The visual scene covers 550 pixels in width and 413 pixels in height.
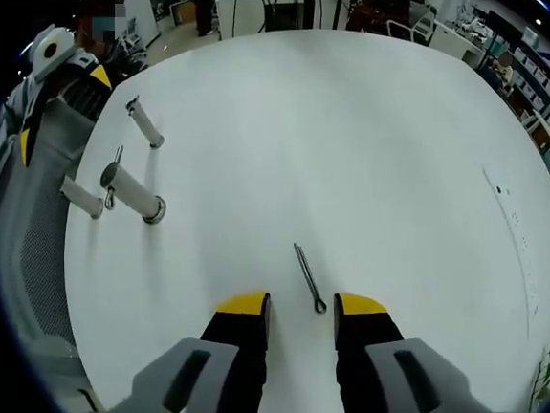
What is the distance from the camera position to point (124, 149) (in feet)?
0.652

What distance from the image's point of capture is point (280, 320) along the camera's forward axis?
0.397 ft

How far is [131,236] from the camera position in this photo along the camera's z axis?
151 millimetres

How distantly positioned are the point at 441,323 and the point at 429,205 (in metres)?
0.110

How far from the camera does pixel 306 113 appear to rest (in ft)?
0.648

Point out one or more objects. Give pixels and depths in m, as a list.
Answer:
- loose cotter pin [309, 277]: 0.131 m

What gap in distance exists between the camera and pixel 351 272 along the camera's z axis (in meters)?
0.131

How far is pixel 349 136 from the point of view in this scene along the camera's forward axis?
18.2 cm

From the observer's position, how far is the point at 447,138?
0.183m

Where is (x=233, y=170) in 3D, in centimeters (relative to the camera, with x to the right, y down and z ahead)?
(-3.6, -3.1, 17.1)

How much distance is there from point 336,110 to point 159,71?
354 millimetres

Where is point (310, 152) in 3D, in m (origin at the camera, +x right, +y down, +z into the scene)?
(0.031, -0.048, 0.175)

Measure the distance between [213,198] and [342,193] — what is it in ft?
0.344

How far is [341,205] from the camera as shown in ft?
0.502

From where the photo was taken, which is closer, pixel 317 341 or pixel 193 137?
pixel 317 341

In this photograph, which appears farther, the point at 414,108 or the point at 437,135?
the point at 414,108

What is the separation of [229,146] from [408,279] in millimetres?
194

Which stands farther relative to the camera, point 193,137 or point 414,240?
point 193,137
